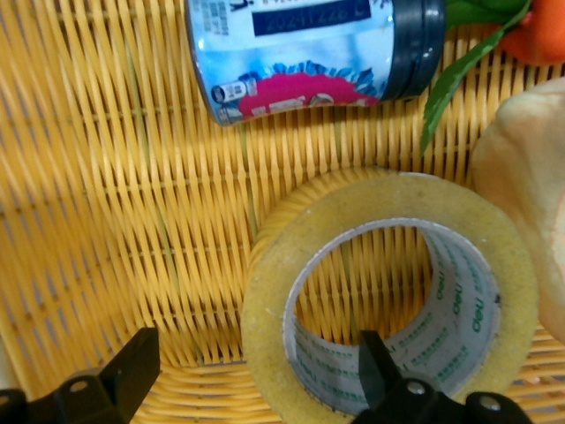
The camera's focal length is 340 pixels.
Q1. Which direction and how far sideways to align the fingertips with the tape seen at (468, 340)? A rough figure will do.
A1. right: 9 cm

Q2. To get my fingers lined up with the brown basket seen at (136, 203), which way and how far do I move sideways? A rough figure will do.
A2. left: 6 cm

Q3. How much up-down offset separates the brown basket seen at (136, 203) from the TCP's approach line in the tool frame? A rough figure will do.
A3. up: 6 cm

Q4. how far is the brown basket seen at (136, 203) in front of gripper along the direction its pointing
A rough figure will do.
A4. approx. 1 cm

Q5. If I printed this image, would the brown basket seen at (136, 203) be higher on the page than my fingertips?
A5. yes

